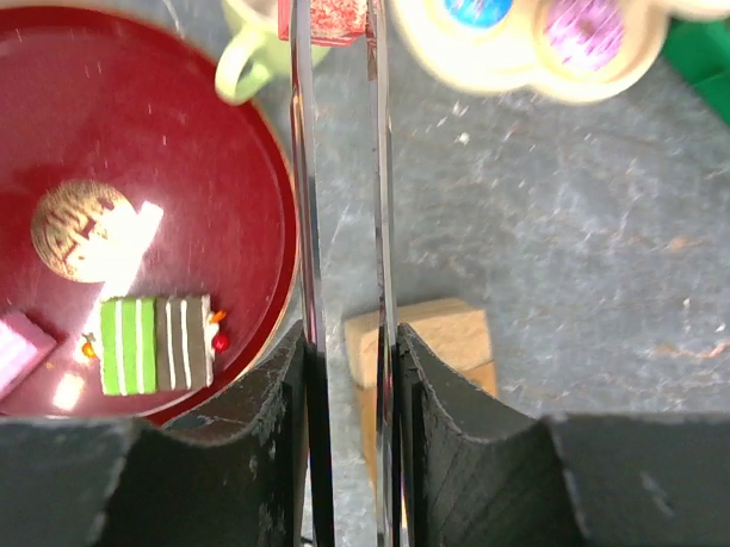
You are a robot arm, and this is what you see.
Operator: Distance of the red cake at column 339, row 8 from the lens, in metres? Reply in plain English.
Robot: The depth is 0.14m.
Operator: how far away is pixel column 696, row 135 from the red cake at column 339, row 8
(in metres) Reply in plain English.
Robot: roughly 0.44m
Operator: What distance is pixel column 339, row 523 from the camera at, in metres? Reply in plain English.
Robot: 0.38m from the camera.
